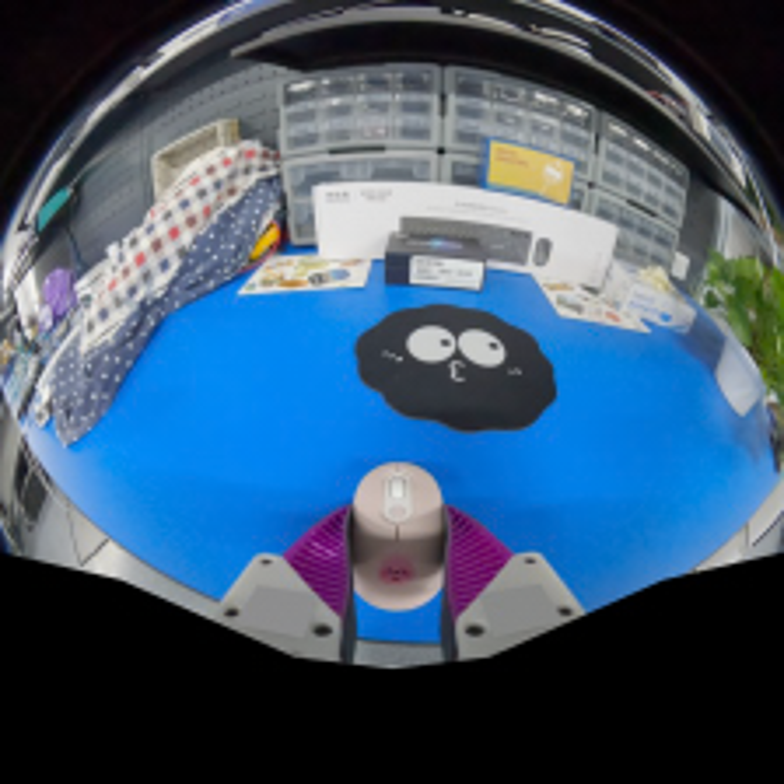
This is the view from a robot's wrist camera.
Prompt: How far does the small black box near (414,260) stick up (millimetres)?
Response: 55

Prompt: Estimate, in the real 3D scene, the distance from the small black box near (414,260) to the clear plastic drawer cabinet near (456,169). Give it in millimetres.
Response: 212

